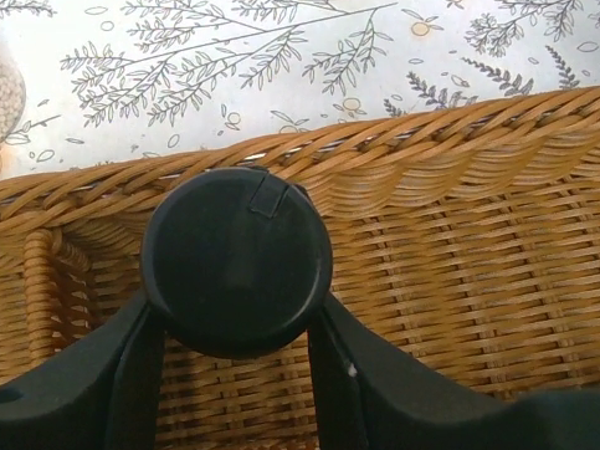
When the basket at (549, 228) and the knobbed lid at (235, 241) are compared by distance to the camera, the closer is the knobbed lid.
